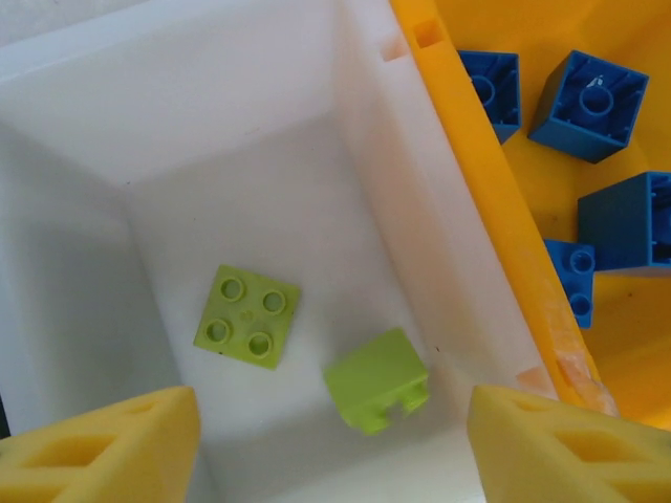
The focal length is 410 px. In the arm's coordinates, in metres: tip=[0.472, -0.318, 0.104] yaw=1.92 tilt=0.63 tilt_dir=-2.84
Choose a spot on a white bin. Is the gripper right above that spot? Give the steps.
White bin: at (210, 126)
Spot straight below the gripper: (325, 371)
Error right in the image ≈ -0.045 m
Error up in the image ≈ 0.094 m
Image right, in the arm's axes = (cos(yaw), sin(yaw)) = (cos(1.92), sin(1.92)) = (-0.342, 0.940)
Image up, in the arm's axes = (-sin(yaw), cos(yaw)) = (-0.940, -0.342)
Move = error right × image right + error up × image up = -0.045 × (-0.342, 0.940) + 0.094 × (-0.940, -0.342) = (-0.073, -0.074) m
New position = tip + move = (0.472, -0.318) + (-0.073, -0.074) = (0.399, -0.392) m
Distance to move = √((-0.073)² + (-0.074)²) = 0.104 m
Lined up (within 0.02 m)? 0.104 ≥ 0.02, so no
